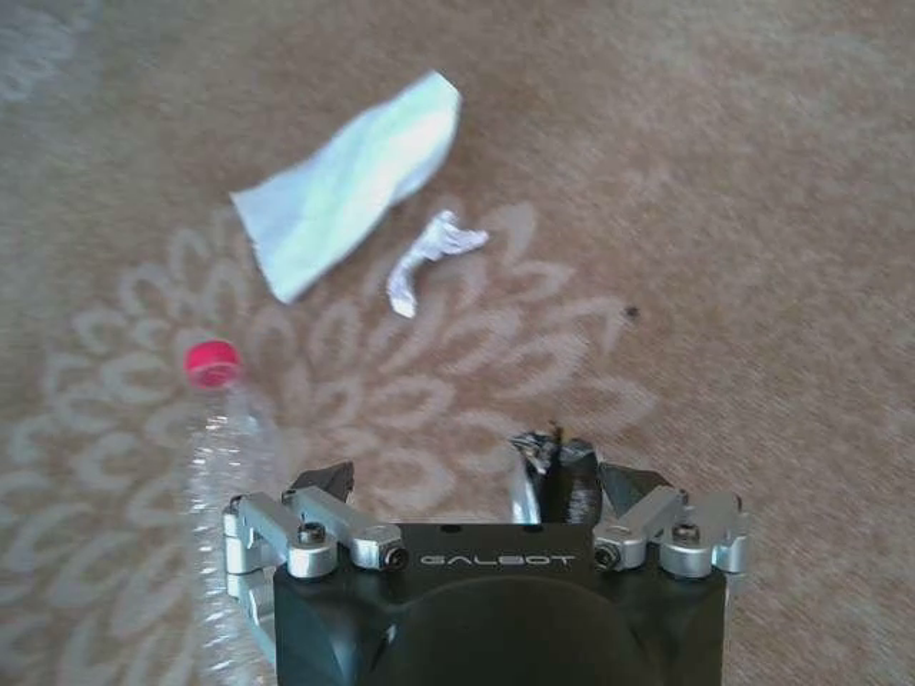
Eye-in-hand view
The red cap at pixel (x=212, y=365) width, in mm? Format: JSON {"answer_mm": 33}
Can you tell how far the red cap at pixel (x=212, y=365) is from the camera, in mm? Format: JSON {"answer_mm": 338}
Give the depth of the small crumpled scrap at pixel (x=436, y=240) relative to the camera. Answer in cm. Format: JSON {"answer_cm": 37.5}
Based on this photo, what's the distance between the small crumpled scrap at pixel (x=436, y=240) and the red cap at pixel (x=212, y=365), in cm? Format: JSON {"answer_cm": 16.2}
